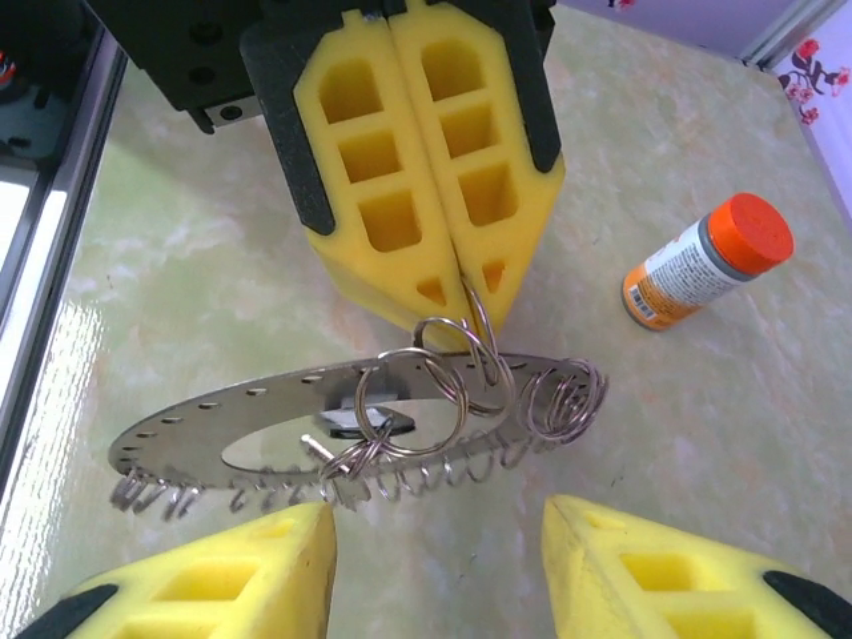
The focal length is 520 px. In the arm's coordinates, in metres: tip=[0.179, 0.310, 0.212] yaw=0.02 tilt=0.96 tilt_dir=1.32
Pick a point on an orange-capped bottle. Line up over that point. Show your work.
Orange-capped bottle: pixel (740, 240)
Spot straight below the gripper: (302, 565)
Error right in the picture ≈ 0.231 m
Error up in the picture ≈ 0.171 m
Picture right, in the arm's axes = (cos(yaw), sin(yaw)) = (cos(0.02), sin(0.02)) = (1.000, 0.020)
Picture up, in the arm's axes = (-sin(yaw), cos(yaw)) = (-0.020, 1.000)
Move = error right × picture right + error up × picture up = 0.231 × (1.000, 0.020) + 0.171 × (-0.020, 1.000) = (0.228, 0.176) m
Target = tip + move = (0.179, 0.310) + (0.228, 0.176) = (0.407, 0.486) m
Length of the move = √(0.228² + 0.176²) = 0.288 m
Lined up already (within 0.02 m)? 0.288 ≥ 0.02, so no
